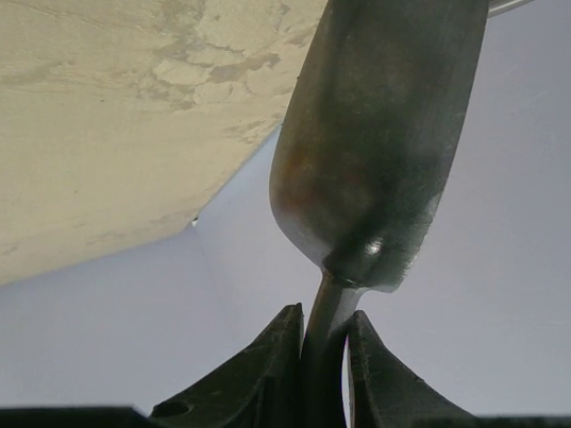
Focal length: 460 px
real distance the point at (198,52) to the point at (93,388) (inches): 31.4
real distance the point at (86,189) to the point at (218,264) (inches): 19.5
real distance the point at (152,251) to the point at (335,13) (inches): 35.8
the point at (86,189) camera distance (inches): 17.9
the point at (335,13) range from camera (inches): 4.2
